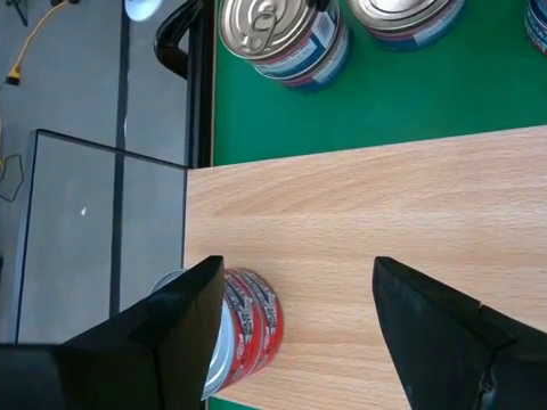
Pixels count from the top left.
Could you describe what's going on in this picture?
A gripper with two black fingers looks down on a light wooden board and a green surface, with several metal tins around it and a grey floor off to the left.
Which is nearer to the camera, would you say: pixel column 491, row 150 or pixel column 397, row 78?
pixel column 491, row 150
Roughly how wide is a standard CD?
A standard CD is about 12 centimetres across.
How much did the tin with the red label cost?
Can't tell from the photo.
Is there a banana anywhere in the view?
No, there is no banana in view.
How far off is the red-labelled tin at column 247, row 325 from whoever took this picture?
9.2 inches
